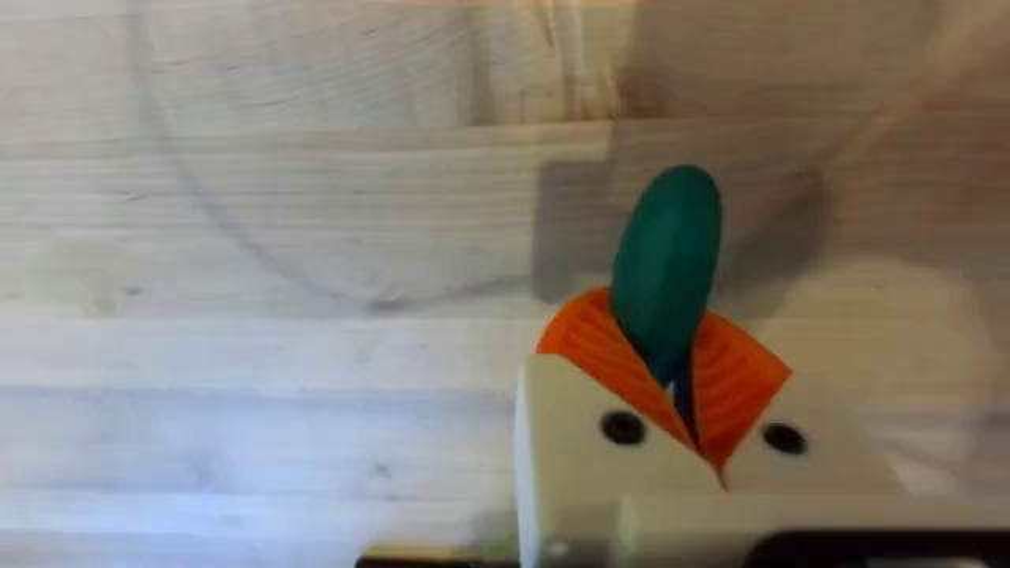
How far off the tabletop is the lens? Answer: Roughly 217 mm.
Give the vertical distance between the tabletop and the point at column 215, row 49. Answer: Roughly 0 mm.
